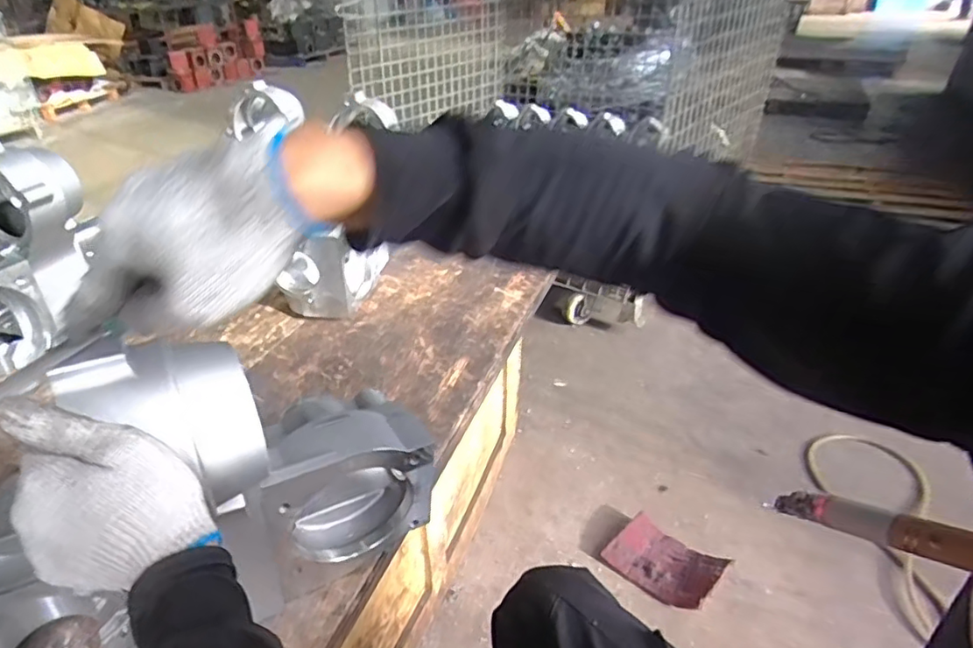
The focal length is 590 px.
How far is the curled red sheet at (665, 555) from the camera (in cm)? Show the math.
Opposite edges: (612, 537), (712, 590)
Physical size ≈ 22.8 cm
Apparent size = √((712 − 612)² + (590 − 537)²) = 113 px
Depth = focal length × physical size ÷ apparent size = 590 × 22.8 ÷ 113 = 119.0 cm
